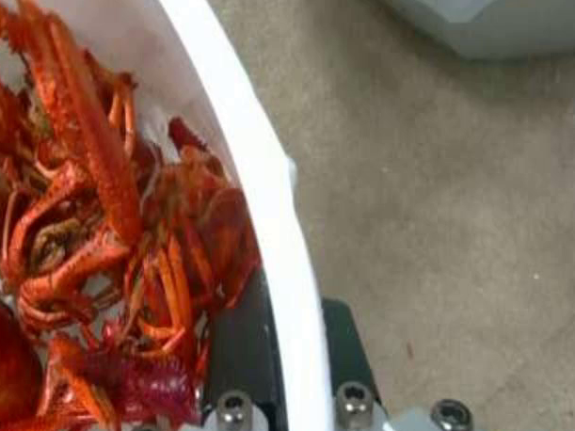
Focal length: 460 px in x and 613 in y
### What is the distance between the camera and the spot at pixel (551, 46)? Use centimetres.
60.3 centimetres.

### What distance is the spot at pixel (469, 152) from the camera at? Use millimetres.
666 millimetres.

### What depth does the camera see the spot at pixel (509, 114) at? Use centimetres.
65.7 centimetres.

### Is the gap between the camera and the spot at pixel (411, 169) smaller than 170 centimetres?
Yes.

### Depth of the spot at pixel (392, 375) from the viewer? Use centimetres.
66.3 centimetres.

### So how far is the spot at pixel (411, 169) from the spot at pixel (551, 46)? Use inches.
7.6 inches.

